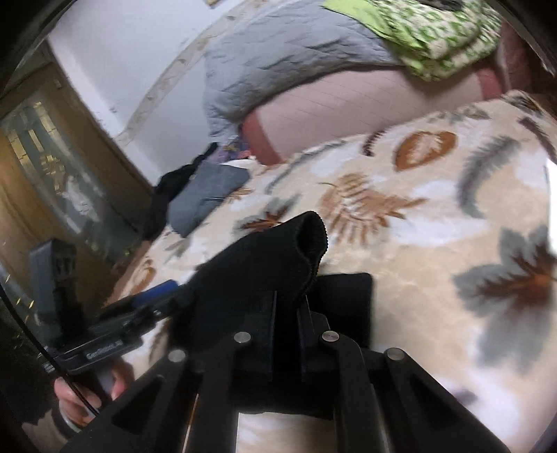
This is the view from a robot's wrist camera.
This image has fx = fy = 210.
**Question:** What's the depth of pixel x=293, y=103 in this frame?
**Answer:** The range from the camera to pixel x=293, y=103 is 48.8cm.

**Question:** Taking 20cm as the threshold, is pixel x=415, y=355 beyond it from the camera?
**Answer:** no

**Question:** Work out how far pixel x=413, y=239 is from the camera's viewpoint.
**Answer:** The distance from the camera to pixel x=413, y=239 is 19.5cm.

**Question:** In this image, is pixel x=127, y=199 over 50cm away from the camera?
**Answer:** yes

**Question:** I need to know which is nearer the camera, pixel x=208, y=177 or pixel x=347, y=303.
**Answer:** When pixel x=208, y=177 and pixel x=347, y=303 are compared by distance to the camera, the closer is pixel x=347, y=303.

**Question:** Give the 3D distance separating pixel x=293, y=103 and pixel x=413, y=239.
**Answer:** The distance separating pixel x=293, y=103 and pixel x=413, y=239 is roughly 47.9cm.

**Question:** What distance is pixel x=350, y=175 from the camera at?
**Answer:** Looking through the camera, pixel x=350, y=175 is about 34.0cm away.

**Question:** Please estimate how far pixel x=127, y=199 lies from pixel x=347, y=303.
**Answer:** Pixel x=127, y=199 and pixel x=347, y=303 sit about 133.7cm from each other.

